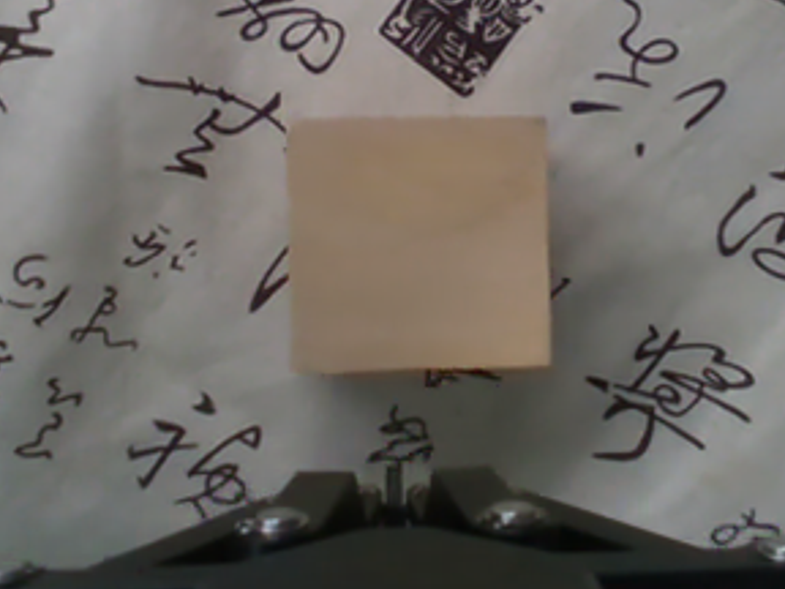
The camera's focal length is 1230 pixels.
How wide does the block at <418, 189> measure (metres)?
0.059 m
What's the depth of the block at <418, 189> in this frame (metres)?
0.282 m
